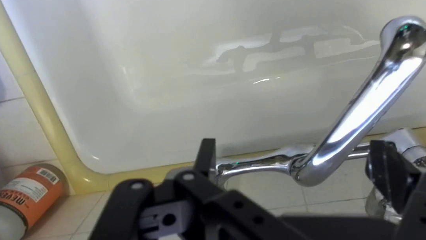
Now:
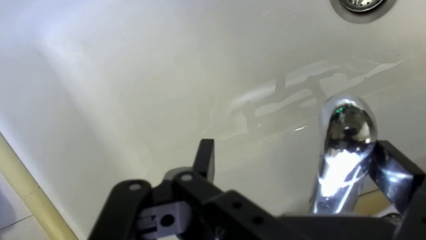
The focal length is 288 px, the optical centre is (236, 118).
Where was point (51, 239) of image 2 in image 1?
[40, 125]
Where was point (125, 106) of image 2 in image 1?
[129, 13]
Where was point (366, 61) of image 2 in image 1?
[373, 26]
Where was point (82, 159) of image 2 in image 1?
[78, 56]
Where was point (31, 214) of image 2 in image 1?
[23, 96]
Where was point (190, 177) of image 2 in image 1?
on the gripper
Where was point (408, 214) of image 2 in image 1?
on the gripper
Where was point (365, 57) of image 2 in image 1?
[373, 23]
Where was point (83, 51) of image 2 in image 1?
out of view
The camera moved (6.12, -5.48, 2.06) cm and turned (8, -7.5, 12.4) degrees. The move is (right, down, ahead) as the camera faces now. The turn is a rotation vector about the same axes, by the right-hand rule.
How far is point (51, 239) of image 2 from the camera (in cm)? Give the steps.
Same point in image 1: (40, 125)
Lens distortion: small
With the camera's turn undone = (40, 125) rotated by (-8, 7.5, -12.4) degrees = (97, 199)
Shift in x = 97 - 51 = 46 px
Pixels from centre = 97 - 236 = -139 px
Depth = (focal length · move right - pixels from centre · move ahead) / shift = (288 · 6.12 - (-139) · 2.06) / 46 = (1762.56 - (-286.34)) / 46 = 2048.9 / 46 = 44.5 cm
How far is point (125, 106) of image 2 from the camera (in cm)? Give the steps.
Same point in image 1: (129, 13)
Lens distortion: small
With the camera's turn undone = (129, 13) rotated by (-8, 7.5, -12.4) degrees = (159, 79)
Shift in x = 159 - 125 = 34 px
Pixels from centre = 159 - 236 = -77 px
Depth = (focal length · move right - pixels from centre · move ahead) / shift = (288 · 6.12 - (-77) · 2.06) / 34 = (1762.56 - (-158.62)) / 34 = 1921.18 / 34 = 56.5 cm
